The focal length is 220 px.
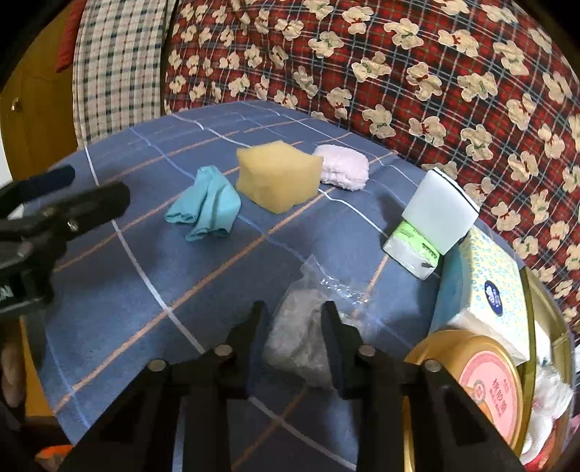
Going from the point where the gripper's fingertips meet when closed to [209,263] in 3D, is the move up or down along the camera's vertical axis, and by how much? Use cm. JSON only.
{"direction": "up", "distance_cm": 2.7}

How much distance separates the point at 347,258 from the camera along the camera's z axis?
0.576 feet

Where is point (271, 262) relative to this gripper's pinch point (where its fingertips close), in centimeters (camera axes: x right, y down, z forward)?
(-1.6, -2.8, 2.8)

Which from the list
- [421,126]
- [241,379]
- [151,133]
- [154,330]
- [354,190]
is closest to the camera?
[241,379]

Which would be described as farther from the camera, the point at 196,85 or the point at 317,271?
the point at 196,85

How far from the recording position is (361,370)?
6.9 cm

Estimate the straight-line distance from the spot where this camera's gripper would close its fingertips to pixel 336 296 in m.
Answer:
0.035

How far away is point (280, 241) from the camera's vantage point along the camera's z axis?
0.563 feet

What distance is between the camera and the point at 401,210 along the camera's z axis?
247 mm

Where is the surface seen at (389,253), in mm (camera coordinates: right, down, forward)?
(87, 3, 187)

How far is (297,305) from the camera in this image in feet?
0.420

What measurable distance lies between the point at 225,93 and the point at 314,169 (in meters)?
0.583

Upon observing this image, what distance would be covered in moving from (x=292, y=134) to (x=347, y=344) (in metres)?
0.337

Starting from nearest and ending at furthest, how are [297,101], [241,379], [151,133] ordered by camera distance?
1. [241,379]
2. [151,133]
3. [297,101]

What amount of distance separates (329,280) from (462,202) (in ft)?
0.417

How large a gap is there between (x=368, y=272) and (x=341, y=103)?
0.390 m

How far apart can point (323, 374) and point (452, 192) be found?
0.537ft

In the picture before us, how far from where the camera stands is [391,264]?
183 millimetres

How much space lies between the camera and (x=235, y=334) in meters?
0.088

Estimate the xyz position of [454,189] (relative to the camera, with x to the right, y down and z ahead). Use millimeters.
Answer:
(132, -50, 142)

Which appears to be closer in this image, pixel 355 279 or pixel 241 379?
pixel 241 379

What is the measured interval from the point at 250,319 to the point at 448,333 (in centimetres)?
11.1

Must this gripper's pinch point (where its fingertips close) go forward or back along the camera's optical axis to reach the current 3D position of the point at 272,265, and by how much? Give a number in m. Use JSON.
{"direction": "forward", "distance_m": 0.027}

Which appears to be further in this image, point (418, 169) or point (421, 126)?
point (418, 169)

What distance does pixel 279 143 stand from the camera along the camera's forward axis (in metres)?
0.204

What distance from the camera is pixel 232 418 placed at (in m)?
0.087

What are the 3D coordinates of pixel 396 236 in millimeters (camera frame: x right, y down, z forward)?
(89, -12, 176)
